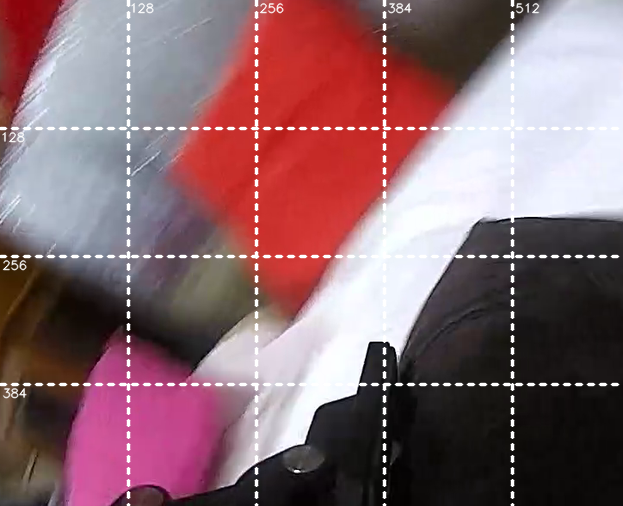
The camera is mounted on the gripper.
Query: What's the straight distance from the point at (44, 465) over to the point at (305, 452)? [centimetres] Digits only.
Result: 140.6
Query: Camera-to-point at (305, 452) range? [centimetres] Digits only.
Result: 9.0
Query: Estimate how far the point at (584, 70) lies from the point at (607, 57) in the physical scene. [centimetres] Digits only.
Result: 2.6
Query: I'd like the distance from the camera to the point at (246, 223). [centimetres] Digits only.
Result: 84.4
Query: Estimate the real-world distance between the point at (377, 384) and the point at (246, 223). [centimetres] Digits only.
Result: 74.8
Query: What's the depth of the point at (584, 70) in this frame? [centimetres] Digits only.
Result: 38.3
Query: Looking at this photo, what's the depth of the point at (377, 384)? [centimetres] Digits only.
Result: 10.9
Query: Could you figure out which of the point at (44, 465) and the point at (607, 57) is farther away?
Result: point at (44, 465)
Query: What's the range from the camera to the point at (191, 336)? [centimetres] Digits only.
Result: 121.5
